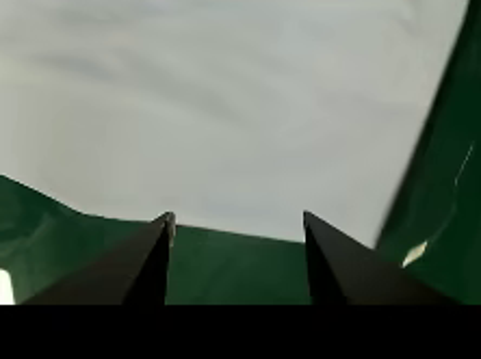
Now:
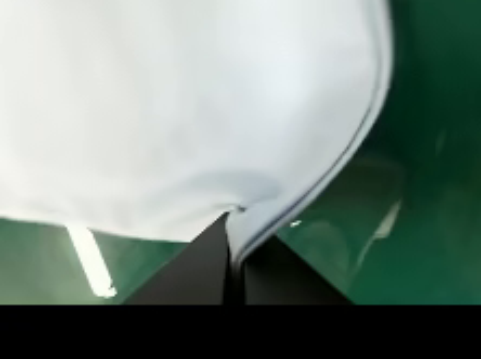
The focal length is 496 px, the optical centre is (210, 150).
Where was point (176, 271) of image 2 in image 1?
on the gripper
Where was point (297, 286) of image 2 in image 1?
on the gripper
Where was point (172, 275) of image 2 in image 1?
on the gripper
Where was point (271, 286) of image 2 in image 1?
on the gripper
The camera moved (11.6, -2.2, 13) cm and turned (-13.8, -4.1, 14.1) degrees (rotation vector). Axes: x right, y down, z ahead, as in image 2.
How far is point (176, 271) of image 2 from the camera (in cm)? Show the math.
In image 1: it moves with the camera, so can't triangulate
Depth ≈ 12.0 cm
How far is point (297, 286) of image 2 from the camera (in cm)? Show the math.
In image 1: it moves with the camera, so can't triangulate
Depth ≈ 11.1 cm
